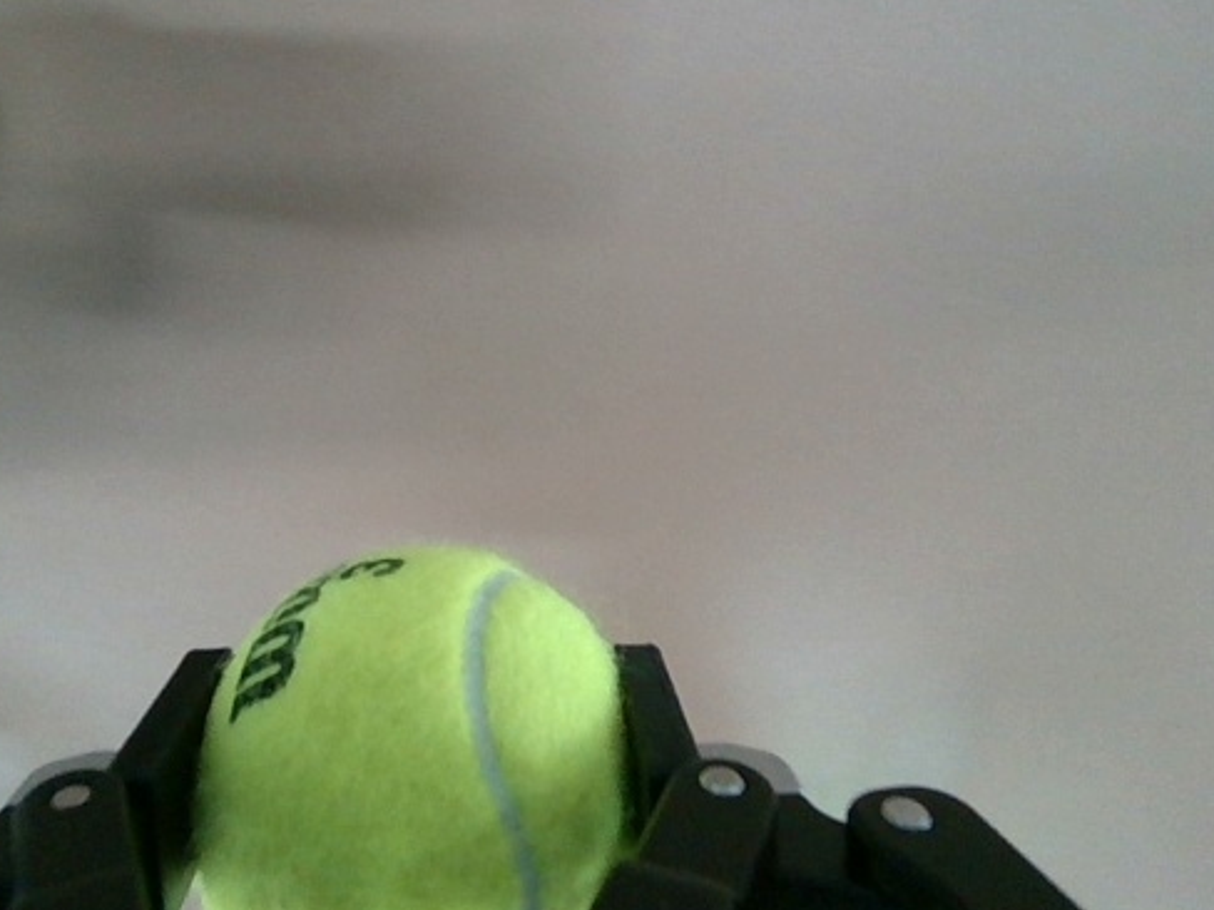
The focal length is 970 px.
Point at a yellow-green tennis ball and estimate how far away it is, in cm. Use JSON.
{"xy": [416, 729], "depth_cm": 10.9}
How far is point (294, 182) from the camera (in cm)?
39.3
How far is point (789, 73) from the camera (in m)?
0.36
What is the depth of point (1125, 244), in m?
0.39
